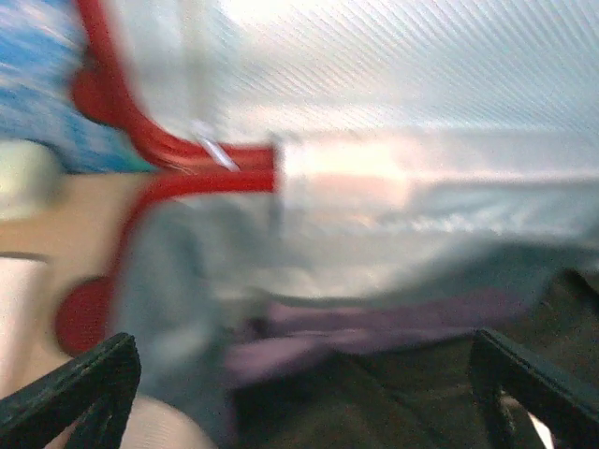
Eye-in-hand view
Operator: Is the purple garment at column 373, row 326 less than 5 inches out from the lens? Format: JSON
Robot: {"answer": false}
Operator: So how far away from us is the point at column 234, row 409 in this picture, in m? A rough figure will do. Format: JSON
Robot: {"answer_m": 0.19}
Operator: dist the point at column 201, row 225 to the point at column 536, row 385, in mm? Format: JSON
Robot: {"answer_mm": 208}
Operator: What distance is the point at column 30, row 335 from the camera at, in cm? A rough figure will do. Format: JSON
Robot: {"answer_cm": 26}
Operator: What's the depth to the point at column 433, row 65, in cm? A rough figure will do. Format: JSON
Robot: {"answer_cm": 21}
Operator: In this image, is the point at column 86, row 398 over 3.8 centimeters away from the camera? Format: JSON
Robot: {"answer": true}
